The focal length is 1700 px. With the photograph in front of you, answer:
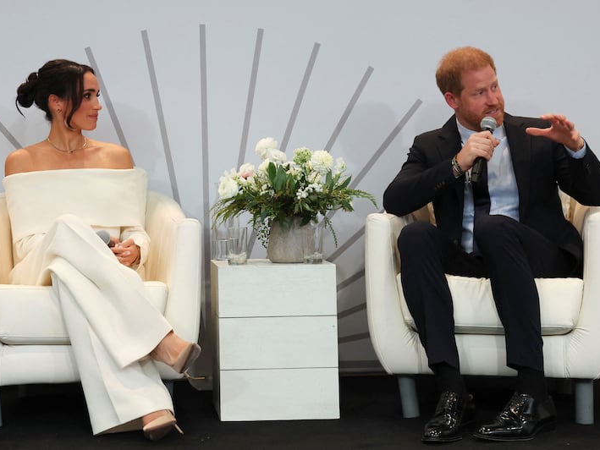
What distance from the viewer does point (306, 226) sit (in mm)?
5614

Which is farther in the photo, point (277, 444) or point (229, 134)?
point (229, 134)

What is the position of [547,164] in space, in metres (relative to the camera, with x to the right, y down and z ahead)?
(0.81, -0.20, 5.60)

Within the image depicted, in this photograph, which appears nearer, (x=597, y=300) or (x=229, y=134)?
(x=597, y=300)

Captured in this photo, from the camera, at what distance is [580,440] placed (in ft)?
15.4

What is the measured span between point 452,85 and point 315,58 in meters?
1.45

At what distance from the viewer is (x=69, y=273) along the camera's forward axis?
510 cm

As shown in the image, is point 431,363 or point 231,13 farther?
point 231,13

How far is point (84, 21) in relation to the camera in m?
6.97

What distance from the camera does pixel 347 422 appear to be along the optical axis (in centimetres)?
528

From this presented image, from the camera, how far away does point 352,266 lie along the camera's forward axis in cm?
713

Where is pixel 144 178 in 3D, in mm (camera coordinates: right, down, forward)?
(-576, -171, 6296)

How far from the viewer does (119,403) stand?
4937mm

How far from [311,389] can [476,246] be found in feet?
2.36

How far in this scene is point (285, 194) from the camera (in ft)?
18.0

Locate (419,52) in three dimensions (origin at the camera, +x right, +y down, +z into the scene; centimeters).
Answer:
(50, -73, 720)

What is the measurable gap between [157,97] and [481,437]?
2.82 metres

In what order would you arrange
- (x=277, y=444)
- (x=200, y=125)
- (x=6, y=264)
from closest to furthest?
1. (x=277, y=444)
2. (x=6, y=264)
3. (x=200, y=125)

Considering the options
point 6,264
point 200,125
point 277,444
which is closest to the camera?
point 277,444

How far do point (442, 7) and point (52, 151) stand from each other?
188 centimetres

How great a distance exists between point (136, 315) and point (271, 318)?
0.51 metres

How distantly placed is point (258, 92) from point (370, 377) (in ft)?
4.17

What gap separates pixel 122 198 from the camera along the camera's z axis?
6.12 meters
